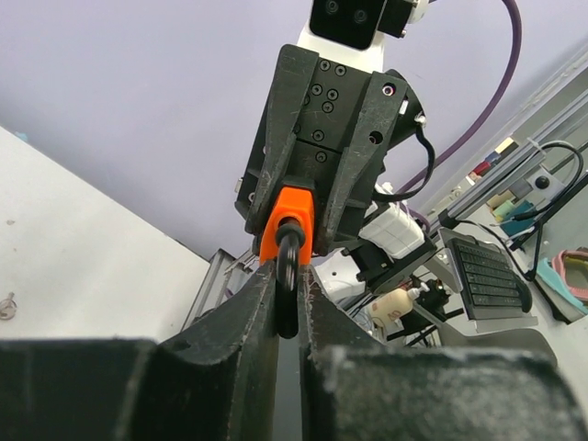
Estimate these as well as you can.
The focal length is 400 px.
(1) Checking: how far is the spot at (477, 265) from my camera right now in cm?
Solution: About 71.9 cm
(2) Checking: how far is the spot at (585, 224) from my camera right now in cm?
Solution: About 240.9 cm
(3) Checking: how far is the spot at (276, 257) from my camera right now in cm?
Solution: About 13.9 cm
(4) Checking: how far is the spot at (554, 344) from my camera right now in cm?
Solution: About 224.0 cm
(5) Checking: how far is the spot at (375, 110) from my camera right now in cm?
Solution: About 21.7 cm
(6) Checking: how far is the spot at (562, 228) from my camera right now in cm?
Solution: About 252.1 cm
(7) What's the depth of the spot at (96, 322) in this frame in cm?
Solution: About 60.1 cm
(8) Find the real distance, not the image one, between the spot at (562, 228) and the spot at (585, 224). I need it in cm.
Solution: About 13.4 cm
